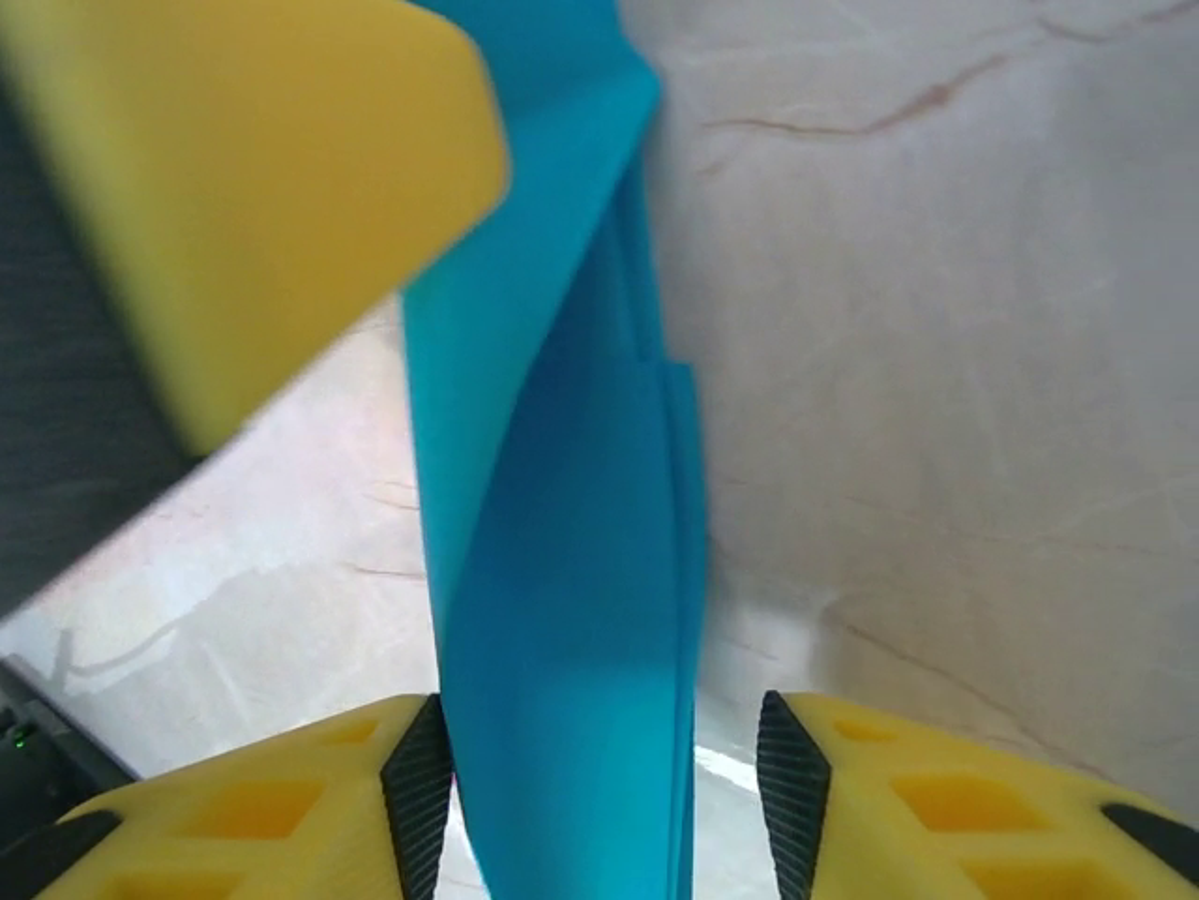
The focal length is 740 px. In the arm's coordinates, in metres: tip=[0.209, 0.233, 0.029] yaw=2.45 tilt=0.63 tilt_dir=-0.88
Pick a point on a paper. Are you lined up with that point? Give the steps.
Paper: at (562, 563)
Going straight down, the gripper lands at: (664, 669)
Error right in the picture ≈ -0.015 m
Error up in the picture ≈ 0.013 m
Picture right, in the arm's axes = (cos(yaw), sin(yaw)) = (cos(2.45), sin(2.45)) = (-0.770, 0.638)
Picture up, in the arm's axes = (-sin(yaw), cos(yaw)) = (-0.638, -0.770)
Move = error right × picture right + error up × picture up = -0.015 × (-0.770, 0.638) + 0.013 × (-0.638, -0.770) = (0.003, -0.020) m
Target = tip + move = (0.209, 0.233) + (0.003, -0.020) = (0.212, 0.213) m
Length of the move = √(0.003² + (-0.020)²) = 0.02022 m
Lined up (within 0.02 m)? 0.02022 ≥ 0.02, so no
